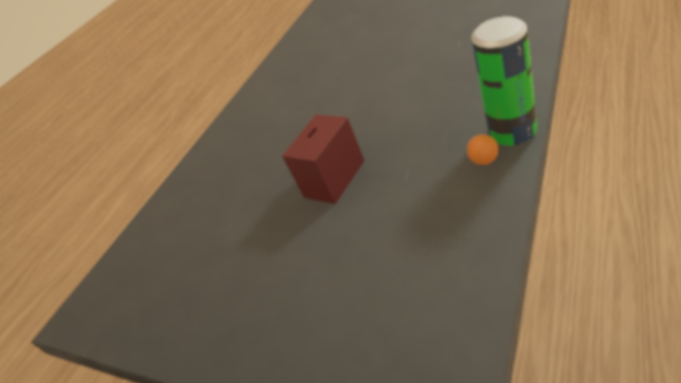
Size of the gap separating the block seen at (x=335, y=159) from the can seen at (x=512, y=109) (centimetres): 15.0
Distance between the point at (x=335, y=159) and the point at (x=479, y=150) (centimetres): 15.8
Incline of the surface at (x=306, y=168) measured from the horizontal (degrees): 90
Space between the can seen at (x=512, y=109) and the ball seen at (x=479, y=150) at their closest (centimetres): 1.0
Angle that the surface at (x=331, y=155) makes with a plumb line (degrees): 1
